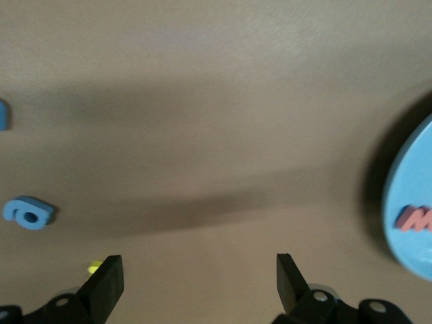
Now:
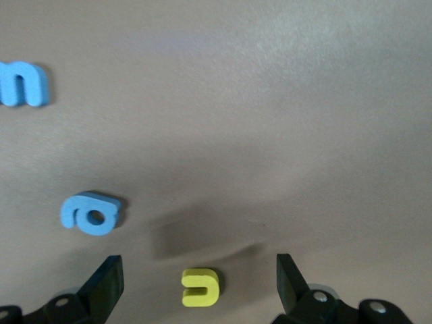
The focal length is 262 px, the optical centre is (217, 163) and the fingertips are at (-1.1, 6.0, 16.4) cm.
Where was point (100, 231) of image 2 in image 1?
[33, 226]
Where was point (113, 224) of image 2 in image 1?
[45, 223]
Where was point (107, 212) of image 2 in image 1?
[40, 215]
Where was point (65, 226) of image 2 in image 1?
[5, 219]
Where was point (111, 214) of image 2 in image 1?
[43, 217]
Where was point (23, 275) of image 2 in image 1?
out of view
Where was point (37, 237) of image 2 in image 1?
out of view
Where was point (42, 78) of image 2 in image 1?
[1, 110]
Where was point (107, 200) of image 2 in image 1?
[41, 207]
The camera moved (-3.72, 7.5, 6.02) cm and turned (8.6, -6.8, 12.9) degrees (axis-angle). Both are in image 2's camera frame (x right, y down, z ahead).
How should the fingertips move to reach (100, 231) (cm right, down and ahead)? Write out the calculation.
Match in image 1: (33, 226)
Lens distortion: small
Without the rotation = (33, 226) rotated by (-8.6, 6.8, -12.9) degrees = (89, 300)
Shift in y = 300 − 231 = 69 px
Pixels from centre = 300 − 163 = 137 px
Depth = (focal length × move down − pixels from centre × move ahead) ÷ shift = (262 × 7.5 − 137 × 6.02) ÷ 69 = (1965 − 824.74) ÷ 69 = 1140.26 ÷ 69 = 16.5 cm
Right of the camera = (x − centre x) × depth ÷ focal length = (100 − 217) × 16.5 ÷ 262 = -7.4 cm
Down from the camera = (y − centre y) × depth ÷ focal length = (231 − 163) × 16.5 ÷ 262 = 4.3 cm
Offset = (right, down, depth) − fingertips = (-7.4, 4.3, 16.5) − (-1.1, 6.0, 16.4) = (-6.3, -1.7, 0.1) cm
Would the fingertips close on that exact spot? no
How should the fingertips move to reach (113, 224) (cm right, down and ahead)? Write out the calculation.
Match in image 1: (45, 223)
Lens distortion: small
Without the rotation = (45, 223) rotated by (-8.6, 6.8, -12.9) degrees = (100, 294)
Shift in y = 294 − 224 = 70 px
Pixels from centre = 294 − 163 = 131 px
Depth = (focal length × move down − pixels from centre × move ahead) ÷ shift = (262 × 7.5 − 131 × 6.02) ÷ 70 = (1965 − 788.62) ÷ 70 = 1176.38 ÷ 70 = 16.8 cm
Right of the camera = (x − centre x) × depth ÷ focal length = (113 − 217) × 16.8 ÷ 262 = -6.7 cm
Down from the camera = (y − centre y) × depth ÷ focal length = (224 − 163) × 16.8 ÷ 262 = 3.9 cm
Offset = (right, down, depth) − fingertips = (-6.7, 3.9, 16.8) − (-1.1, 6.0, 16.4) = (-5.6, -2.1, 0.4) cm
Would the fingertips close on that exact spot? no
